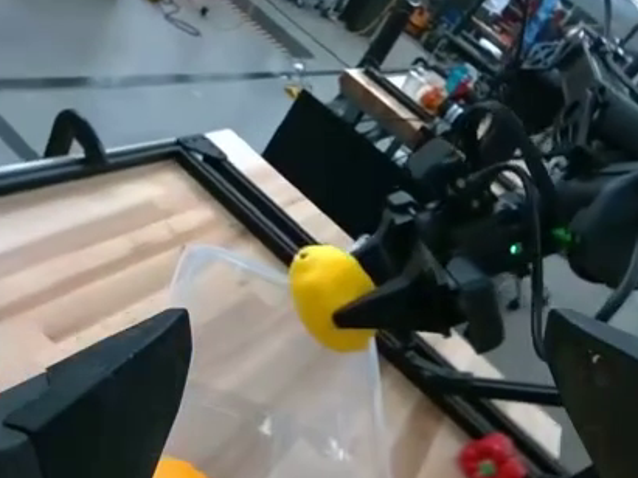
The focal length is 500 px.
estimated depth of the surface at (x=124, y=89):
258 cm.
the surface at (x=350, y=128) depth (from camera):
170 cm.
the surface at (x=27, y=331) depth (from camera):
46 cm.
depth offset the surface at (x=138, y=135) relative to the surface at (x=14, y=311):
189 cm.
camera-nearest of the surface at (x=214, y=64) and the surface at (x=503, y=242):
The surface at (x=503, y=242).
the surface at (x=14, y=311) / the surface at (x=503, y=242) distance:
43 cm.
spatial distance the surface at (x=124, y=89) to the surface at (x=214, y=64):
95 cm.
